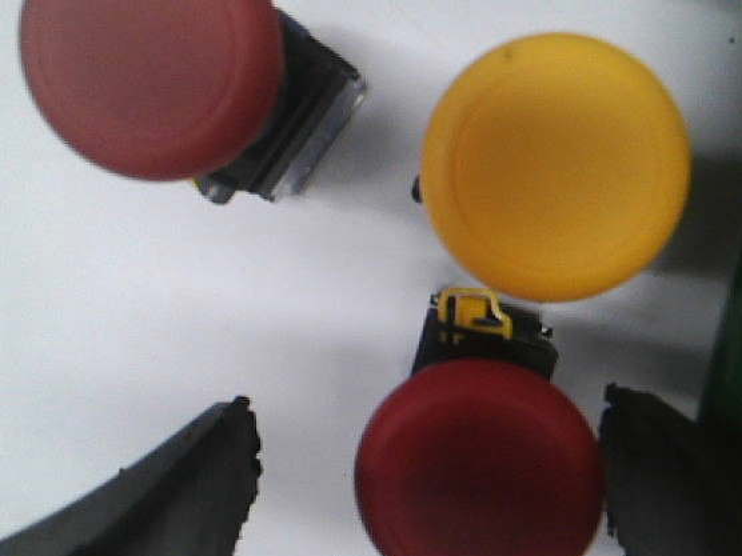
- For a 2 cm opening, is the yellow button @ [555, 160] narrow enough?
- No.
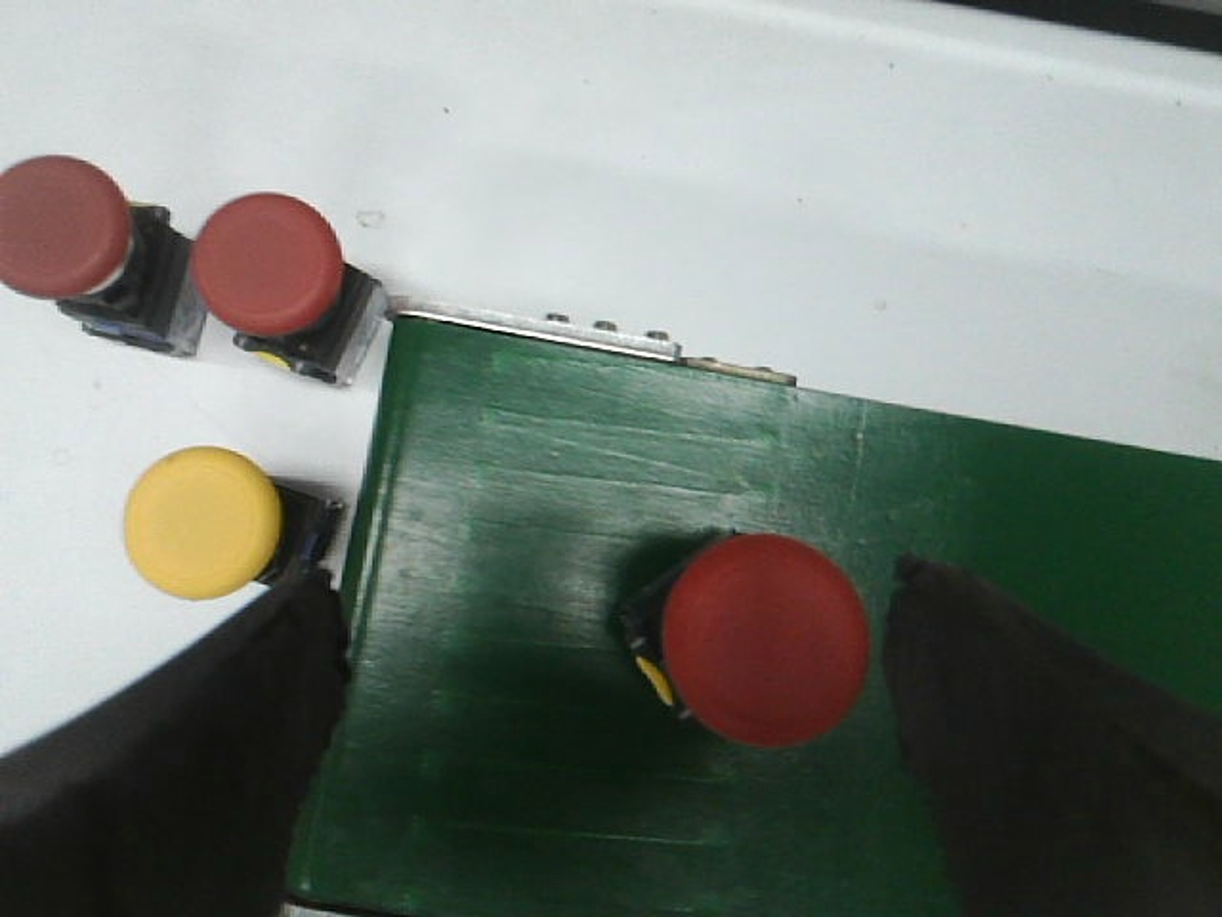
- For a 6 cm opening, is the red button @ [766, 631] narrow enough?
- Yes.
